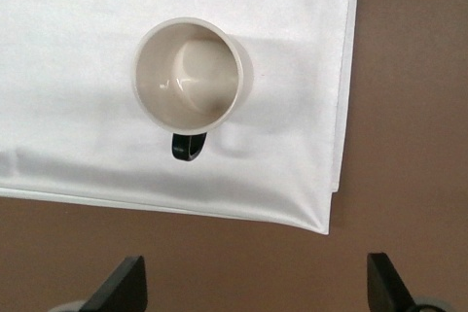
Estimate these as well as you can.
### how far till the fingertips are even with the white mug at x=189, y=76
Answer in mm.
That'd be 239 mm.

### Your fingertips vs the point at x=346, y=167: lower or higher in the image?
The fingertips are lower in the image.

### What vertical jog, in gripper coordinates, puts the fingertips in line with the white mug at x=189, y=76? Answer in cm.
It's 8.1 cm up.

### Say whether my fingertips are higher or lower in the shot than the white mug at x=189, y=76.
The fingertips are lower in the shot.

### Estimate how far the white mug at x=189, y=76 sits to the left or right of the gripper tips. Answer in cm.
I'd say 8.4 cm left.

